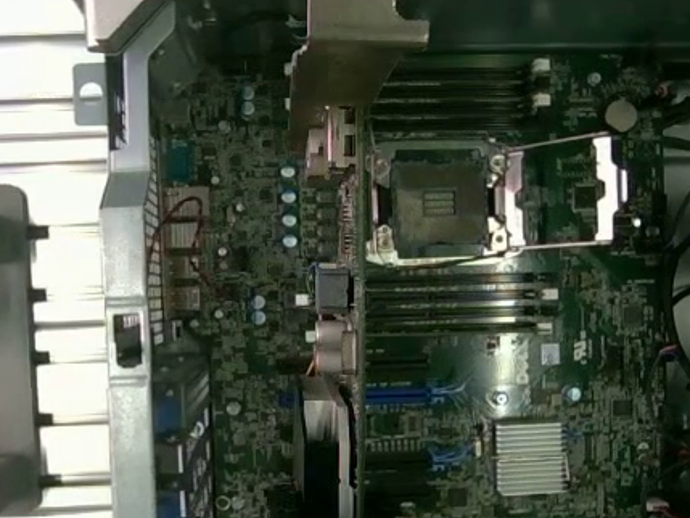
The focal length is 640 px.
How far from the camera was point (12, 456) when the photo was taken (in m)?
0.378

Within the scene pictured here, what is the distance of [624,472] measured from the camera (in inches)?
15.84

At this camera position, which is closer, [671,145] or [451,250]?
[451,250]

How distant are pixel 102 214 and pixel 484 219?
243 millimetres

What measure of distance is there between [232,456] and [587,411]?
0.739ft

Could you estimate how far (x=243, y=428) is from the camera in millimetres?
381

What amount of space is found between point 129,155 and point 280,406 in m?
0.192

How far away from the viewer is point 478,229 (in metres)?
0.399

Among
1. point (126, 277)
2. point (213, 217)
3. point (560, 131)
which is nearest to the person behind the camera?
point (126, 277)

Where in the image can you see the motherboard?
[558,359]

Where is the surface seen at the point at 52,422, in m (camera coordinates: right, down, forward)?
(-0.189, 0.105, 0.388)

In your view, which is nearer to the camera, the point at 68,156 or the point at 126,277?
the point at 126,277

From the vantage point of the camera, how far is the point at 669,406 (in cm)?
41.4

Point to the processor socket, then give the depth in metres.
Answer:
(431, 205), 0.397 metres

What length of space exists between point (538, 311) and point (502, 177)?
3.33 inches

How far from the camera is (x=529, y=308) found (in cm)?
39.9

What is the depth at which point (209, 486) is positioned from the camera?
0.357 meters

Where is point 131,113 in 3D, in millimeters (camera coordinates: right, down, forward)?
(-85, -58, 251)

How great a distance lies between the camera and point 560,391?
1.313 ft

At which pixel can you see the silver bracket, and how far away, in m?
[359,39], 0.128 m
